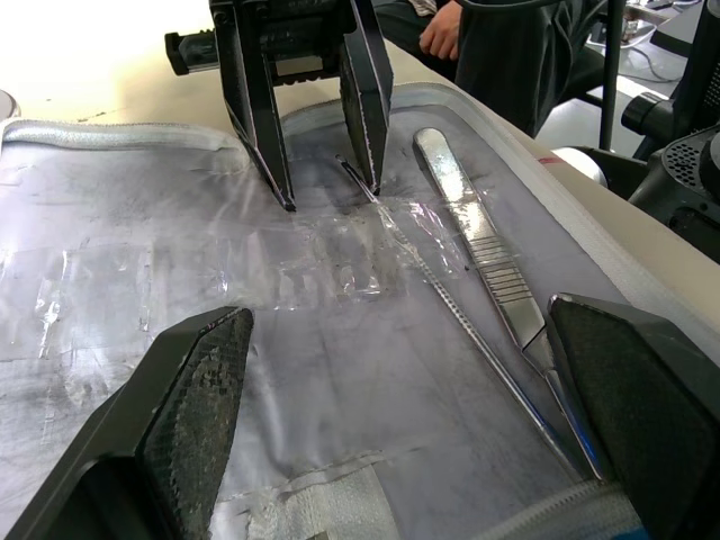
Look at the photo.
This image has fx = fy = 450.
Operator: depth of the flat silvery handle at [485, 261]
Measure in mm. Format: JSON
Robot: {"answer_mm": 114}
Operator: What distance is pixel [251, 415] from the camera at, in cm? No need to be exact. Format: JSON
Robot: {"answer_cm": 9}
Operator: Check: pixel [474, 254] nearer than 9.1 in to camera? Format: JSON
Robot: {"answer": true}
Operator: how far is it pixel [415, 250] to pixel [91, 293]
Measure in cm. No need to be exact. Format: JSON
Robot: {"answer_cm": 8}
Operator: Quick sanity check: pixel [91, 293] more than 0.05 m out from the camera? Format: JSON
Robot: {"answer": true}
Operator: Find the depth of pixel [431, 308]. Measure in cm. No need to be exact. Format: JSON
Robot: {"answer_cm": 11}
